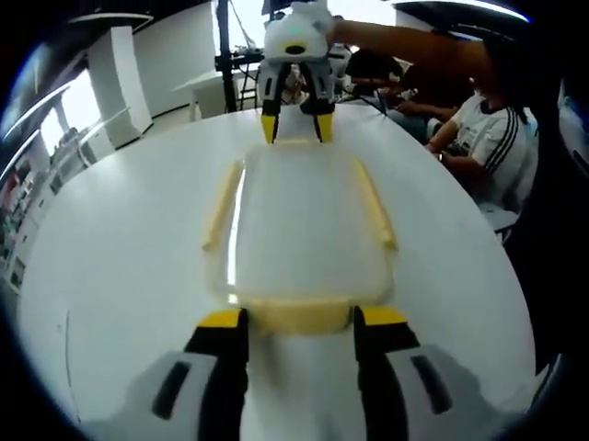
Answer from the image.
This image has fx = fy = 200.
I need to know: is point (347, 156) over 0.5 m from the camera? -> No
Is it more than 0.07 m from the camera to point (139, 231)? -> Yes
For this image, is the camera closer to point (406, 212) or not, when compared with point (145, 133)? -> Yes
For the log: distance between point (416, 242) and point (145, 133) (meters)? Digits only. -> 4.352
